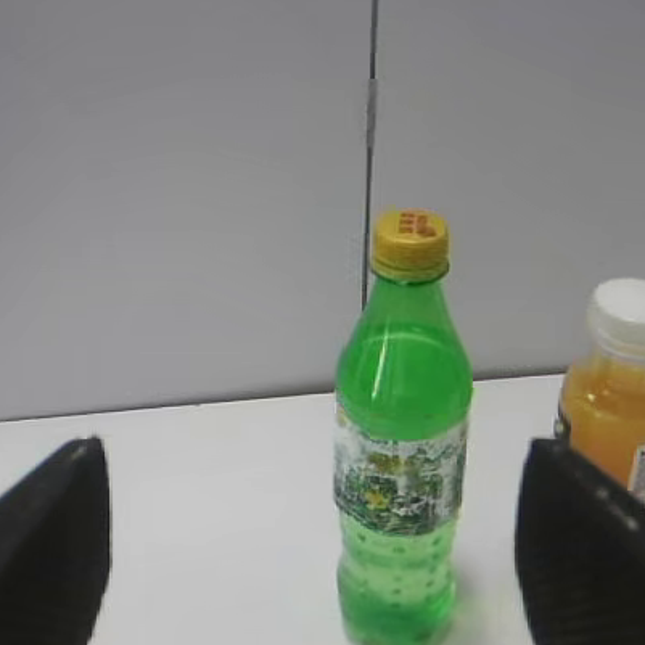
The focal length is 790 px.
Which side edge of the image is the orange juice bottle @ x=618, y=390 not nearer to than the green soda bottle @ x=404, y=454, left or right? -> left
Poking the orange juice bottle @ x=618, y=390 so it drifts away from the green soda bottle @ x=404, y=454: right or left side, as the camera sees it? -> left
